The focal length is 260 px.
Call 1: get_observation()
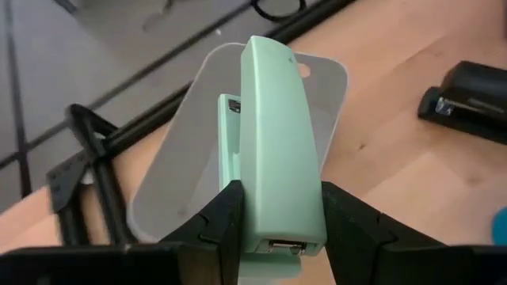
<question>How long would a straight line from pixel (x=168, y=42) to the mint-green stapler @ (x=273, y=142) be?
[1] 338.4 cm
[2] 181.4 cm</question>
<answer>2</answer>
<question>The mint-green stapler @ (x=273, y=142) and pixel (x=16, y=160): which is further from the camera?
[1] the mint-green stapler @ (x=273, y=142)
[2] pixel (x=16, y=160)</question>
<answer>2</answer>
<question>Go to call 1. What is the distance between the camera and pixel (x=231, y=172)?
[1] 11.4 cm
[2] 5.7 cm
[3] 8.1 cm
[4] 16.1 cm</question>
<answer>1</answer>
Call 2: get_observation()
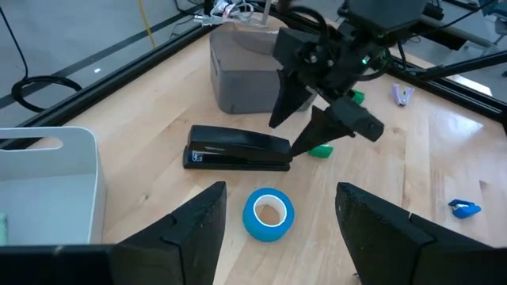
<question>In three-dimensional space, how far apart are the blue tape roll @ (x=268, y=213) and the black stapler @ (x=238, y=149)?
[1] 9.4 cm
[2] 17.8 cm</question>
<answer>1</answer>
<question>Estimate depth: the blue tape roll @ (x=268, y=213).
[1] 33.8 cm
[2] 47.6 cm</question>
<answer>1</answer>
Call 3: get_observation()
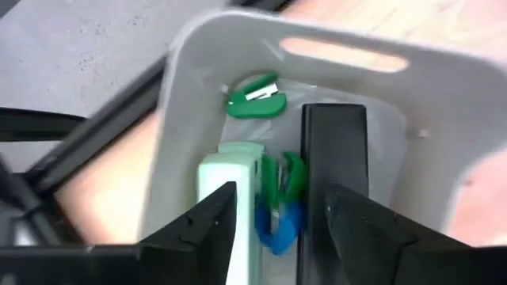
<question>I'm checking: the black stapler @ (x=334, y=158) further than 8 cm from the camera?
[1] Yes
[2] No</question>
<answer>1</answer>
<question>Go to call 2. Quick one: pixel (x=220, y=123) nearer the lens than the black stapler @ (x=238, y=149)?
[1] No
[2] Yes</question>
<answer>1</answer>
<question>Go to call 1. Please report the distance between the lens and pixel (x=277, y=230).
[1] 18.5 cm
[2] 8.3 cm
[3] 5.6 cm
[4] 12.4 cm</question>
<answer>2</answer>
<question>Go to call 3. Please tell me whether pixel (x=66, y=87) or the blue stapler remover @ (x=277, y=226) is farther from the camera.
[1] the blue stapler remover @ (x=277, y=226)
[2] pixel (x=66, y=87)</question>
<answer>2</answer>
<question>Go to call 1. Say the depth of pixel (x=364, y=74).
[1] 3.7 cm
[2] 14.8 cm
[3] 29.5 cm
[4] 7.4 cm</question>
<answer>3</answer>
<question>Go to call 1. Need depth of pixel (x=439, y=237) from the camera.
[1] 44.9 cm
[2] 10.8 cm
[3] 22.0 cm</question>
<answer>3</answer>
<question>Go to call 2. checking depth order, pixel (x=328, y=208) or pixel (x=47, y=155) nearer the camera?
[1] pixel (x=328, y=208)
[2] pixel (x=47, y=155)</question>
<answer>2</answer>
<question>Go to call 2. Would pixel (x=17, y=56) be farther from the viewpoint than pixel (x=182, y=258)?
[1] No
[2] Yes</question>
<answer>2</answer>
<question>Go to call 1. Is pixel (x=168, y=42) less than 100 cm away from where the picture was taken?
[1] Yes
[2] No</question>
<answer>2</answer>
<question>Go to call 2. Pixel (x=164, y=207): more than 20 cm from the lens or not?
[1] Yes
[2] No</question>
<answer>1</answer>
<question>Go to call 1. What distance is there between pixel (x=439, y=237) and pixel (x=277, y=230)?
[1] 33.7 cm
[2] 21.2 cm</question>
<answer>2</answer>
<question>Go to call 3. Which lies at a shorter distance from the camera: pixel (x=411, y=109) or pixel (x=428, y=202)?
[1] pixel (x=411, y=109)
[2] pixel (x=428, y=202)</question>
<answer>2</answer>
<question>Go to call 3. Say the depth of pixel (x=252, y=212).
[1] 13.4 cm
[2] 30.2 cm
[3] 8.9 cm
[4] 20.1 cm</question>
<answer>1</answer>
